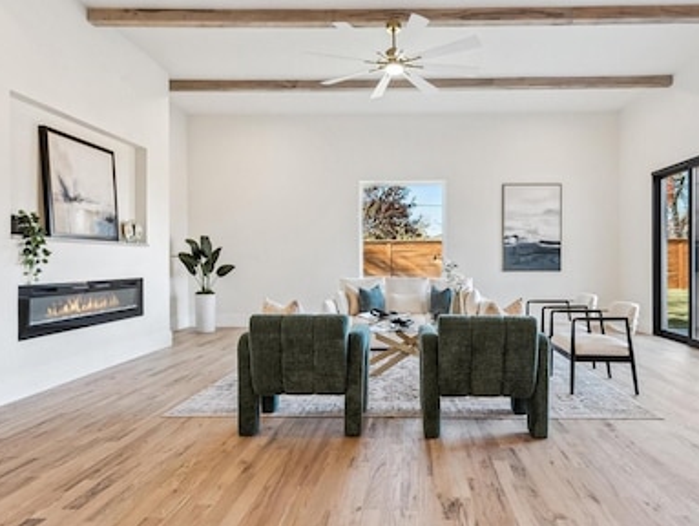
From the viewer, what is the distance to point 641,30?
5568mm

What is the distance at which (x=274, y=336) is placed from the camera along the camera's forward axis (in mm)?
3354

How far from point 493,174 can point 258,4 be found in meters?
4.68

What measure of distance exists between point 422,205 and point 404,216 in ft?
1.10

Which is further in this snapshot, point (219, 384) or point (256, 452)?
point (219, 384)

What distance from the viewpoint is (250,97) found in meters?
8.16

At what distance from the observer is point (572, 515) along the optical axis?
2179 mm

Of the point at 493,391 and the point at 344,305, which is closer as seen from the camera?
the point at 493,391

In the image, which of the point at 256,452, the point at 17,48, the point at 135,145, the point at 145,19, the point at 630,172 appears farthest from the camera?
the point at 630,172

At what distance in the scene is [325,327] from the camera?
3.33 meters

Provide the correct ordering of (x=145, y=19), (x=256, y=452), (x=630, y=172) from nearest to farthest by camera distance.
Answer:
1. (x=256, y=452)
2. (x=145, y=19)
3. (x=630, y=172)

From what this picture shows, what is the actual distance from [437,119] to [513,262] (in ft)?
8.33

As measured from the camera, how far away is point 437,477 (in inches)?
104

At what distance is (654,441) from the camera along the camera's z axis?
10.1 feet

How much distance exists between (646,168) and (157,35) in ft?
21.1

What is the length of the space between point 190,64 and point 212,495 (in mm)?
5832

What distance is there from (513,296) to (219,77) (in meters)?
5.30

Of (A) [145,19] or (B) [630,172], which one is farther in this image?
(B) [630,172]

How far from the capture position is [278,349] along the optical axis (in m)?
3.36

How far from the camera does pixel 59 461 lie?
305 cm

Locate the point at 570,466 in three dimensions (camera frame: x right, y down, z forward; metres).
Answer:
(1.13, 1.04, 2.73)

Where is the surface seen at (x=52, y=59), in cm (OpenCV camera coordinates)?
(-246, -170, 499)

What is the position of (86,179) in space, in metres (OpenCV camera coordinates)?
(-2.46, -0.78, 5.58)
